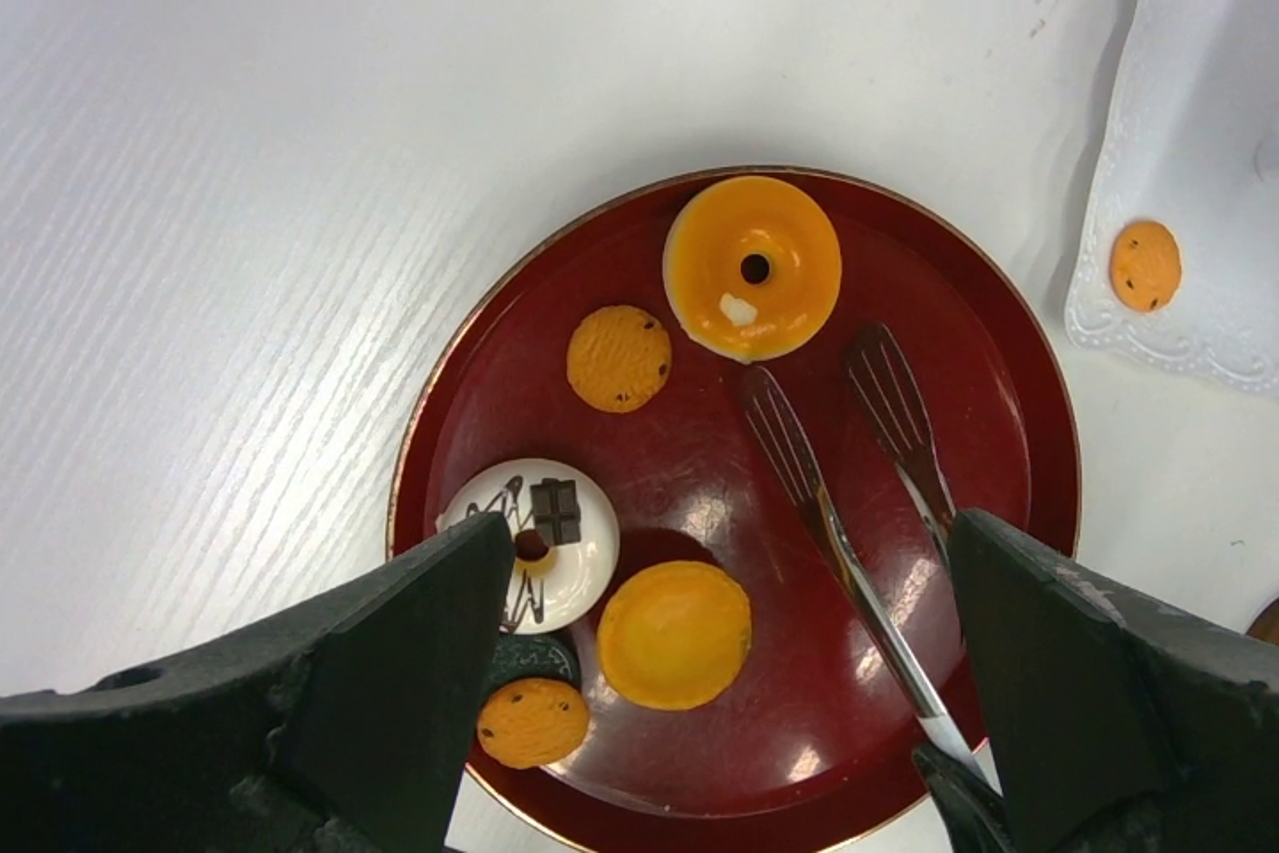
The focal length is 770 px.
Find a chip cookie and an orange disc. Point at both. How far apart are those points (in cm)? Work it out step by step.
Chip cookie: pixel (619, 358), depth ≈ 30.4 cm
Orange disc: pixel (674, 633), depth ≈ 30.6 cm
Offset across the image ≈ 11.2 cm
Depth offset = 30.6 - 30.4 = 0.2 cm
Distance = √(offset across the image² + depth offset²) = √(11.2² + 0.2²) = 11.2 cm
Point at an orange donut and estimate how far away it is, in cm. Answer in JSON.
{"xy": [752, 267], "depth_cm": 29.3}
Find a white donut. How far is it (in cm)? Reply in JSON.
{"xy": [542, 534], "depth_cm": 27.9}
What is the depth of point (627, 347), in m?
0.305
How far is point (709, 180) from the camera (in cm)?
29.2
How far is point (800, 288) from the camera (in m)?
0.296
